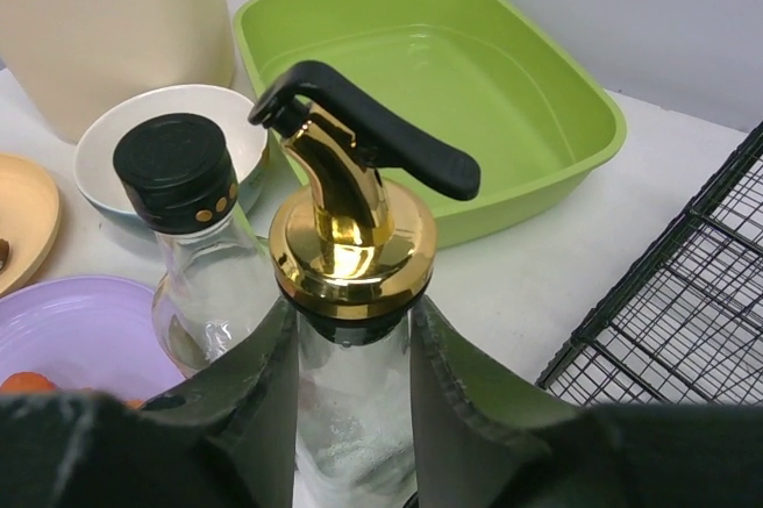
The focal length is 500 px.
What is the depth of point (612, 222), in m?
0.445
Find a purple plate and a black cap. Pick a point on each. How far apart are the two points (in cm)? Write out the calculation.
Purple plate: at (66, 329), depth ≈ 37.1 cm
Black cap: at (172, 163), depth ≈ 13.4 cm
Gap in the image plane ≈ 19.0 cm
Depth gap = 37.1 - 13.4 = 23.7 cm
Straight-line distance = √(gap in the image plane² + depth gap²) = √(19.0² + 23.7²) = 30.4 cm
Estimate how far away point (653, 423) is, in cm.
3.3
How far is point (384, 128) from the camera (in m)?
0.082
